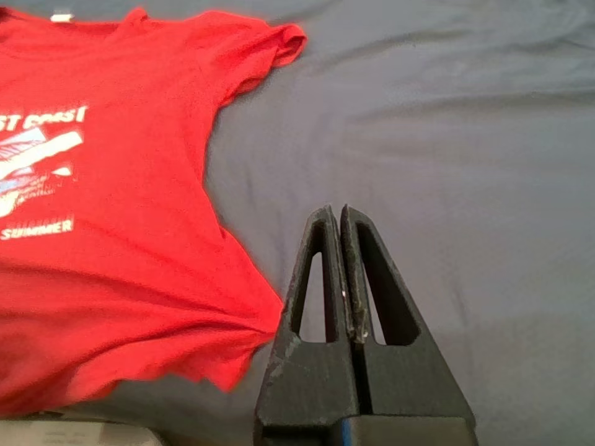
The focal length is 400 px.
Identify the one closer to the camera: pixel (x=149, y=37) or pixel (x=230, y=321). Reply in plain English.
The nearer one is pixel (x=230, y=321).
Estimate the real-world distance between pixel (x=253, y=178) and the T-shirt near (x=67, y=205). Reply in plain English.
0.18 metres or so.
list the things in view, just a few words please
red t-shirt, grey cloth, black gripper, pale object at bottom left edge
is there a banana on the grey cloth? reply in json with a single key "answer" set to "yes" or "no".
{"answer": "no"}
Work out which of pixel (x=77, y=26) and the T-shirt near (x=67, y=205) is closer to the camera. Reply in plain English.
The T-shirt near (x=67, y=205) sits closer.
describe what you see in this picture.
a red t-shirt with white lettering lies partly crumpled on a dark grey cloth surface, with a black two-fingered gripper closed in front of it.
